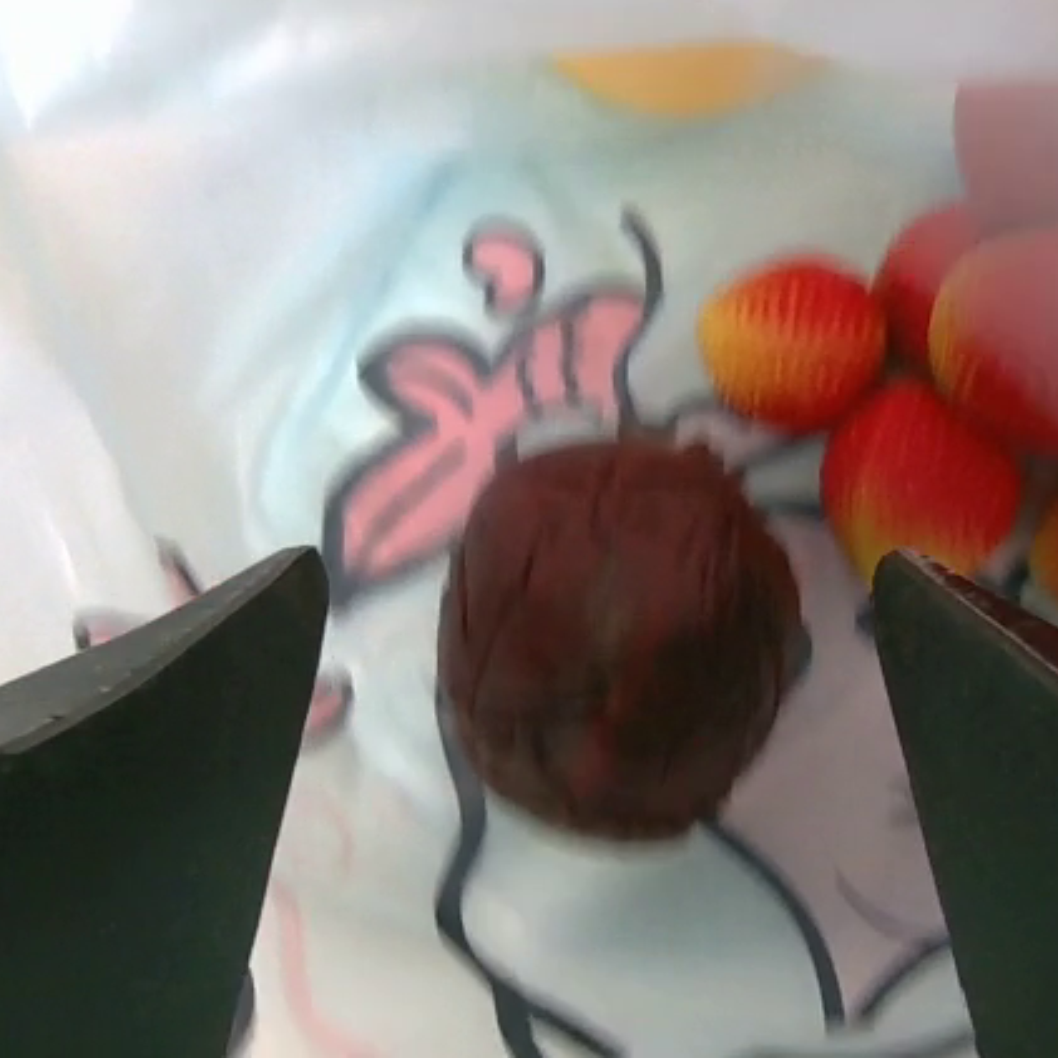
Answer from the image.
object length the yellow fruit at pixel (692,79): 0.061 m
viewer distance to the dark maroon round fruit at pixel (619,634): 0.152 m
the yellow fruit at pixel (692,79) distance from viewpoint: 0.243 m
